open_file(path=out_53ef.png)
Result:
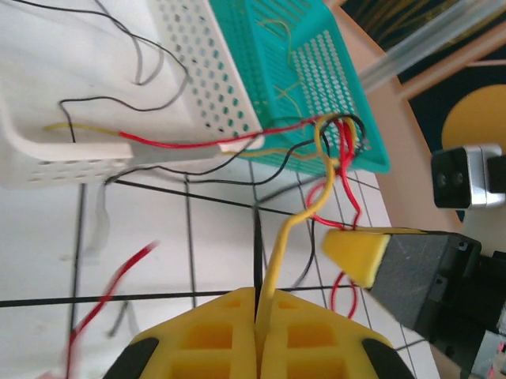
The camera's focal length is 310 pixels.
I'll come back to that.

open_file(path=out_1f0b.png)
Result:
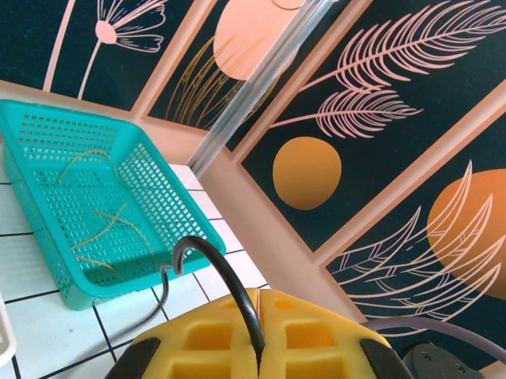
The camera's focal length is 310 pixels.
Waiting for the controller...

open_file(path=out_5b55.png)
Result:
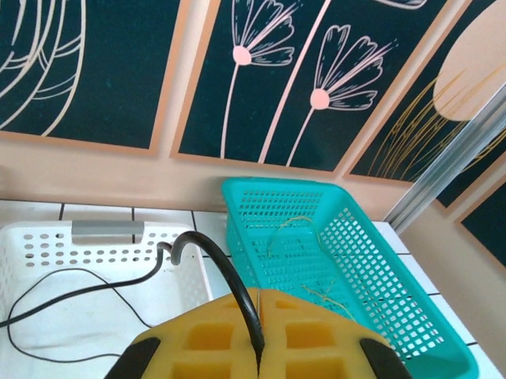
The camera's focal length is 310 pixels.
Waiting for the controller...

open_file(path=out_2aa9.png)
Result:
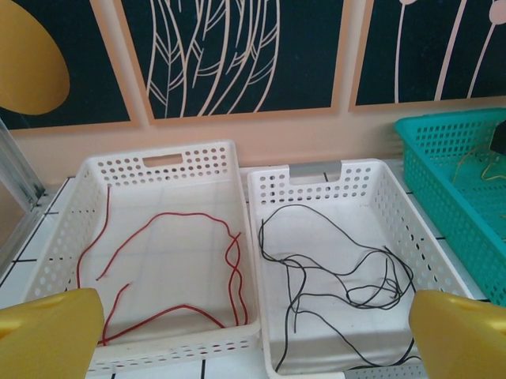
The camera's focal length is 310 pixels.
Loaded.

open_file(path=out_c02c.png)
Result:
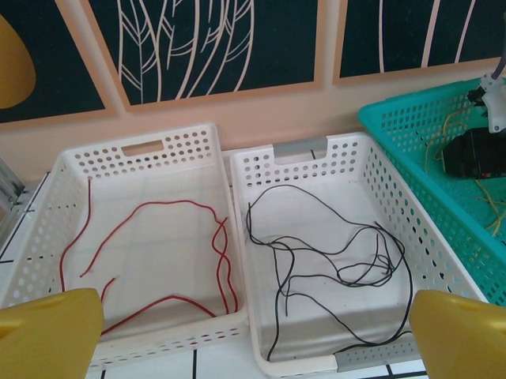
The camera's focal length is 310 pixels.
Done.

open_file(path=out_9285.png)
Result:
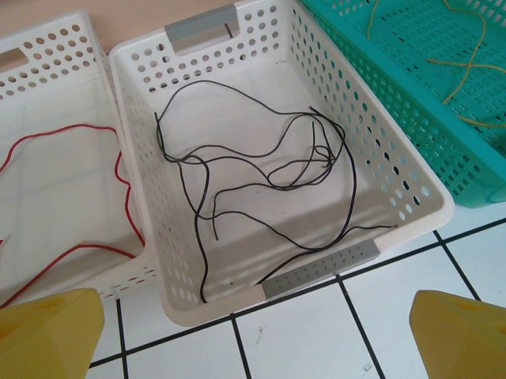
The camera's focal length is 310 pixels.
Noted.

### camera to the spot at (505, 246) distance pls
around 27.3 centimeters

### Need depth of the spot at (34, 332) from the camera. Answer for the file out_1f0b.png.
around 36.6 centimeters

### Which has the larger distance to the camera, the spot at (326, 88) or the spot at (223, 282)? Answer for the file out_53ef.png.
the spot at (326, 88)

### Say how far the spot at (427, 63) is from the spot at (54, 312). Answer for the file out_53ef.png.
around 83.2 centimeters

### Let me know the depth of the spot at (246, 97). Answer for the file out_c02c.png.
around 52.7 centimeters

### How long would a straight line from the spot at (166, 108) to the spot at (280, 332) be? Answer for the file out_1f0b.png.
around 71.3 centimeters

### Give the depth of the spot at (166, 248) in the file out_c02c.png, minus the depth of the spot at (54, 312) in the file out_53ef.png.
23.0 centimeters

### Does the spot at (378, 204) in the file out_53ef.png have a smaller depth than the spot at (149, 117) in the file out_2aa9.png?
no

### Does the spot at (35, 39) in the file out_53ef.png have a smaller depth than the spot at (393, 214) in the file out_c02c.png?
yes

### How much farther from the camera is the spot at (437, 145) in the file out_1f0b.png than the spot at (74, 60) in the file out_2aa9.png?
12.6 centimeters

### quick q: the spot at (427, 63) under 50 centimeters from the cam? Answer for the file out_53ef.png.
no

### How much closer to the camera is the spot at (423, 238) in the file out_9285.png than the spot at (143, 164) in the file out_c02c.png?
25.0 centimeters

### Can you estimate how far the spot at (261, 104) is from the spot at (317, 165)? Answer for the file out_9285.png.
around 10.5 centimeters

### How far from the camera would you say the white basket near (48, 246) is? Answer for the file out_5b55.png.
around 35.6 centimeters

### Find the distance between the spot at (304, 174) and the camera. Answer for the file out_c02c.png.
around 48.7 centimeters

